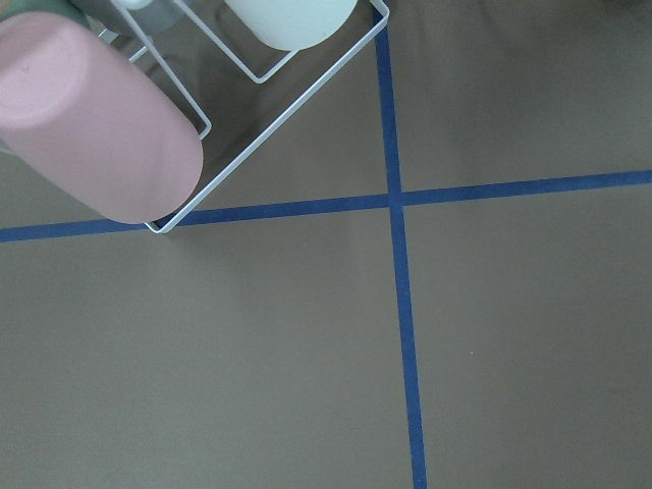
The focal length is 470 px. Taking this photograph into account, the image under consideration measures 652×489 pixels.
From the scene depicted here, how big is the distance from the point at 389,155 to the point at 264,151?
0.09 metres

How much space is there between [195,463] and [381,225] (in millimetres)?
219

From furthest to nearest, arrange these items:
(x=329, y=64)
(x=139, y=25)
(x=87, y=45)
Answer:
1. (x=329, y=64)
2. (x=139, y=25)
3. (x=87, y=45)

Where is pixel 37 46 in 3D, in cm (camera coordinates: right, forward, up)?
(-11.1, 18.0, 7.7)

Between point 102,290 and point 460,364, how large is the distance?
264mm

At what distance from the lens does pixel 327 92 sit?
13.29 inches

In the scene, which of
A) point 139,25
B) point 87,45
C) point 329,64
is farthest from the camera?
point 329,64

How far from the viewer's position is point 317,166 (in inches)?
13.35

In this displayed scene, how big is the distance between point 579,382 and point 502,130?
18.8 cm

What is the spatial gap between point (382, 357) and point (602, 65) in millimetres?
259

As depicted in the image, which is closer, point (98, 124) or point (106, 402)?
point (98, 124)

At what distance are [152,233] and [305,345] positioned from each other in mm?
137

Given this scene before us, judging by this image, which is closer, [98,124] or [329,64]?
[98,124]

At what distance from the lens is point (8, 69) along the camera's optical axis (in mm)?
178

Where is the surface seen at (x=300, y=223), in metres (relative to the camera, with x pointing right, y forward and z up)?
(-0.019, 0.340, 0.017)

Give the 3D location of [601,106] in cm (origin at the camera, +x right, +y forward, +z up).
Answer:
(19.5, 33.4, 10.0)

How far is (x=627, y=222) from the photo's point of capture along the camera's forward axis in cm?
33.6

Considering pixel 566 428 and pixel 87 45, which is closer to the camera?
pixel 87 45

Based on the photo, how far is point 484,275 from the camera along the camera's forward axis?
338 millimetres

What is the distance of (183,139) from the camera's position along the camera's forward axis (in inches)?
10.13

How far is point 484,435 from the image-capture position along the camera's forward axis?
341 mm

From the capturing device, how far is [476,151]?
337 mm

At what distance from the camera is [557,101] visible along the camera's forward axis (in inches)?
13.19
